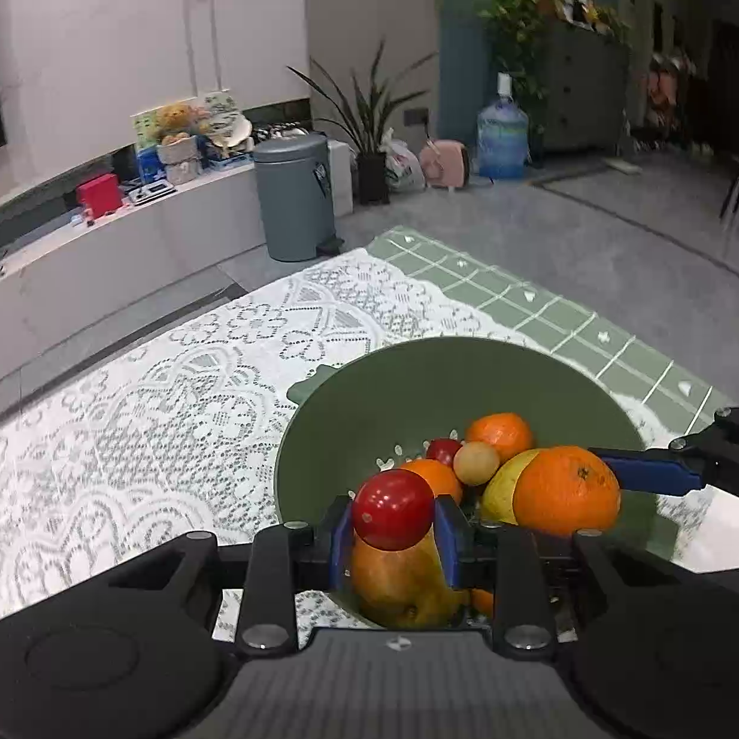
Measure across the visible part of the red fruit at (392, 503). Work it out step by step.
True size ≈ 2.8 cm
Edges: (392, 469), (392, 551)
Size in pixels = 551 - 469 = 82 px
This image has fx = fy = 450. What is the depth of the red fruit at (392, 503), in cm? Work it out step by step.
Depth = focal length · true size / size in pixels = 450 · 2.8 / 82 = 15.4 cm
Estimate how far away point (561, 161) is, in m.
2.481
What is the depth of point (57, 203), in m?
1.126
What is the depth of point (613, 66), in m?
2.213
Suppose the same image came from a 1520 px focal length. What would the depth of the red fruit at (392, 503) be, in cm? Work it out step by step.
Depth = focal length · true size / size in pixels = 1520 · 2.8 / 82 = 51.9 cm
